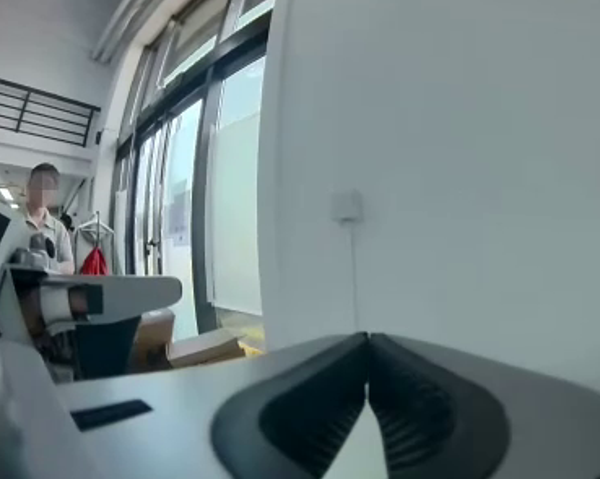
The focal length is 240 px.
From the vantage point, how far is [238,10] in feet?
6.018

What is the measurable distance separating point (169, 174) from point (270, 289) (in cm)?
189.8

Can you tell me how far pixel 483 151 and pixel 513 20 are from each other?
0.471 metres

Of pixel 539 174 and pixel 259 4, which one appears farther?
pixel 259 4

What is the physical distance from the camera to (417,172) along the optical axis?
1.937ft

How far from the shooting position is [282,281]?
0.893 metres

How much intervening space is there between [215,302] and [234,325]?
0.820 ft

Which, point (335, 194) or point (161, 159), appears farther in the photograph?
point (161, 159)

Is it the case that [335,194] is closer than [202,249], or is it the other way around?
[335,194]

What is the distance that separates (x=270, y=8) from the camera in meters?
1.400

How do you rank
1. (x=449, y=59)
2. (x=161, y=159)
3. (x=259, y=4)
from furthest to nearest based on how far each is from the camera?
(x=161, y=159)
(x=259, y=4)
(x=449, y=59)

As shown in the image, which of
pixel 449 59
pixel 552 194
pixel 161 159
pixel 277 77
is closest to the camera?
pixel 552 194

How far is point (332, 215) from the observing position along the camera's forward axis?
759 millimetres

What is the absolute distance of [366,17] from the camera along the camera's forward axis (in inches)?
26.66

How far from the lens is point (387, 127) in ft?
2.102

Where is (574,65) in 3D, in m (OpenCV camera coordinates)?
(0.694, -0.464, 0.280)

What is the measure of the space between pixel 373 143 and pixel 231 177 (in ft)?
3.921

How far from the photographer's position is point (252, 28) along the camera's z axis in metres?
1.484

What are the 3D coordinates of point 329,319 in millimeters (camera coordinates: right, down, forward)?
(86, 255, 774)

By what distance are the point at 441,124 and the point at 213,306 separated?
1.791m

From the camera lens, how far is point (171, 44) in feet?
9.668

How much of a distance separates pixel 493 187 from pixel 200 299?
1.849m

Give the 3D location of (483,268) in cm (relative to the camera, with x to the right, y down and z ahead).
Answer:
(43.7, 8.4, 48.5)
